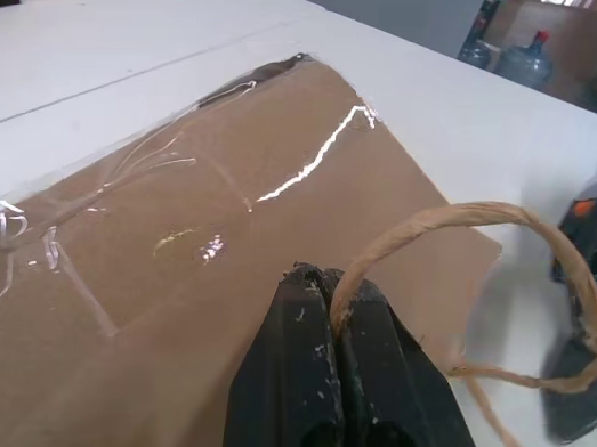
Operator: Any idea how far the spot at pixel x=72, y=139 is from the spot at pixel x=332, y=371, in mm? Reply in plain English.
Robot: Roughly 258 mm.
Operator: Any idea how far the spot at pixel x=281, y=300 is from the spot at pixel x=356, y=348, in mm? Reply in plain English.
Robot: Roughly 17 mm.
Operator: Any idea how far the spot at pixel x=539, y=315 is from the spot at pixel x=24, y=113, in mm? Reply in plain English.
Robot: Roughly 326 mm.
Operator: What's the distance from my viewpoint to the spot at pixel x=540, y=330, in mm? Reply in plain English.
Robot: About 227 mm.
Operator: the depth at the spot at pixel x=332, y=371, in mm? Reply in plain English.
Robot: Roughly 62 mm from the viewpoint.
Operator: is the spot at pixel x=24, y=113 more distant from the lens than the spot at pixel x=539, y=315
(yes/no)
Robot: Yes.
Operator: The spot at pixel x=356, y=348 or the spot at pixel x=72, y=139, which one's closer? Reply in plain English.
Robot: The spot at pixel x=356, y=348 is closer to the camera.
